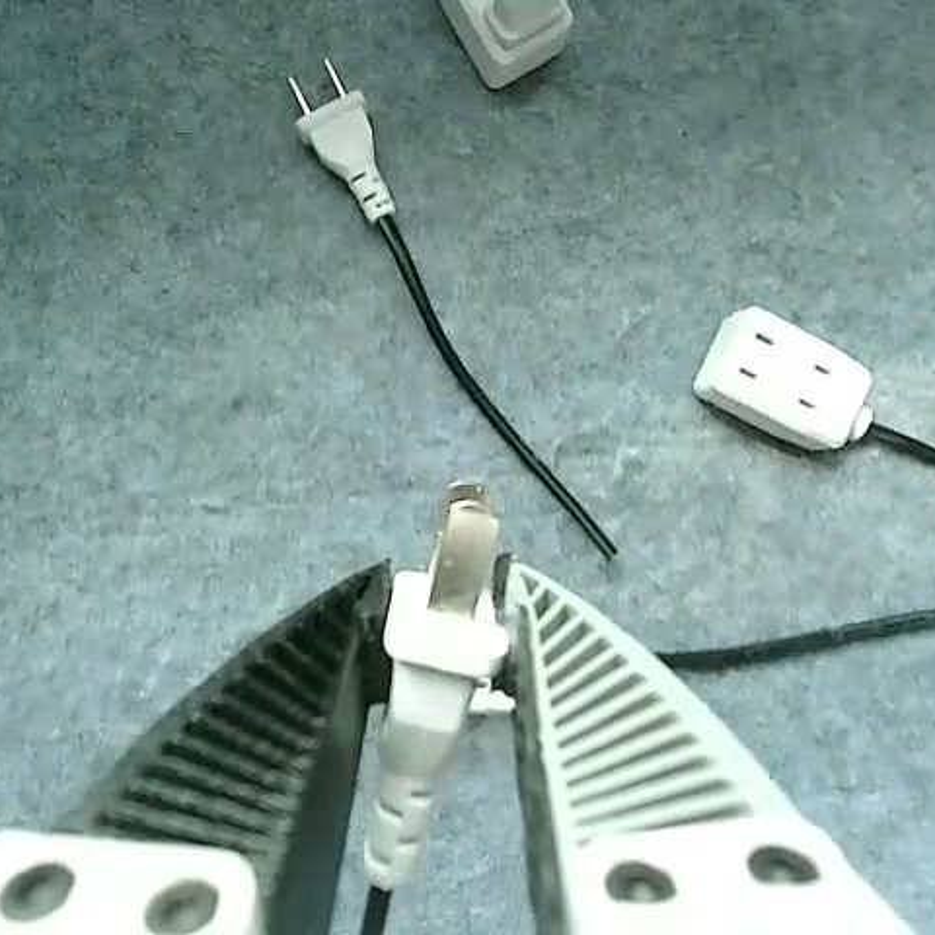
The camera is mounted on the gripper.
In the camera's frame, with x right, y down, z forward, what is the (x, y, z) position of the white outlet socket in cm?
(9.8, -2.7, 26.7)

